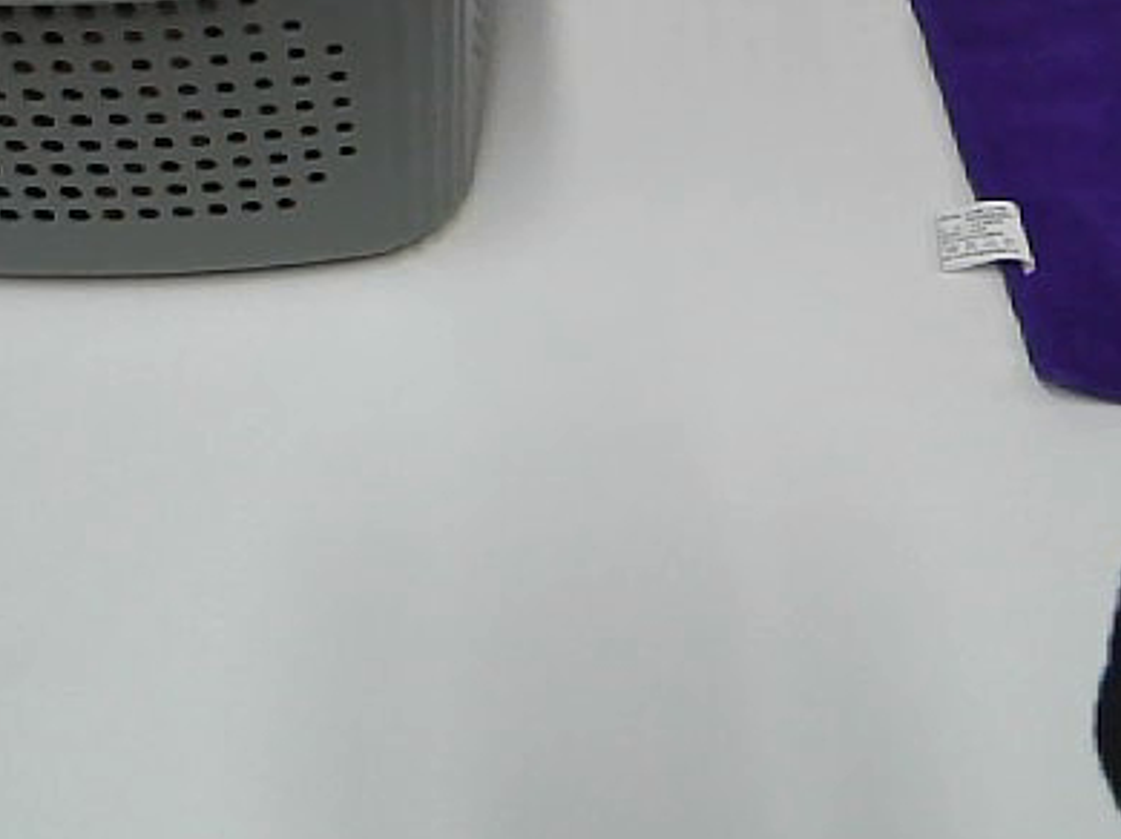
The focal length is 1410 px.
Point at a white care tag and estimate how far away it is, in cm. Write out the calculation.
Position in the image: (978, 237)
Edge pixels: (938, 237), (1027, 237)
Span in the image = 1027 − 938 = 89 px
Actual span ≈ 2.8 cm
Distance from the camera = focal length × actual span ÷ span in the image = 1410 × 2.8 ÷ 89 = 44.4 cm
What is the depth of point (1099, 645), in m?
0.383
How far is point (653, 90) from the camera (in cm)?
51.4
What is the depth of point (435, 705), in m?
0.366
